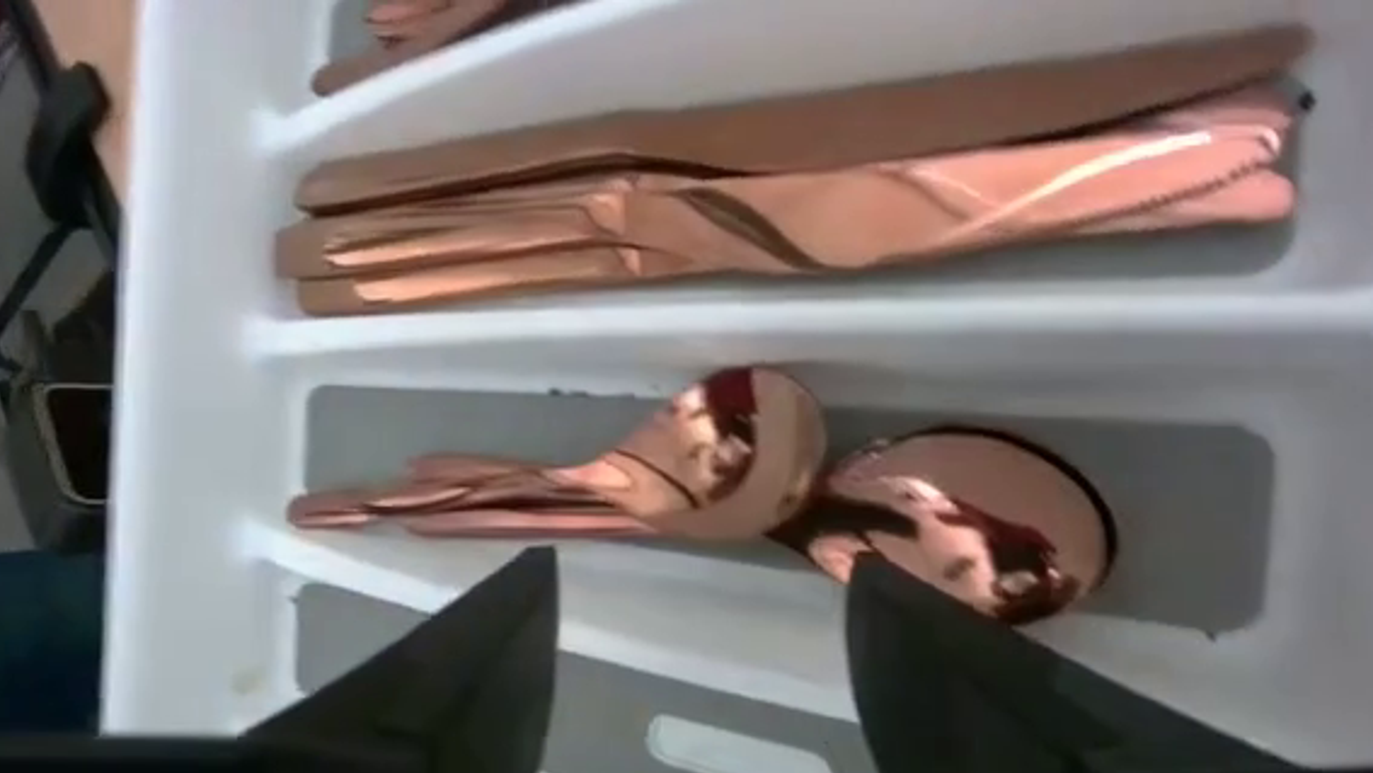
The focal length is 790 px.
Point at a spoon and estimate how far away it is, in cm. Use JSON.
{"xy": [708, 473], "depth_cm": 14.6}
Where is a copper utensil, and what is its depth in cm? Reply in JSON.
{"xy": [858, 124], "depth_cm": 15.2}
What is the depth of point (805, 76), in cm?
15.5
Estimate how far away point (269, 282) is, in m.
0.228
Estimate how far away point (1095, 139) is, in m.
0.131
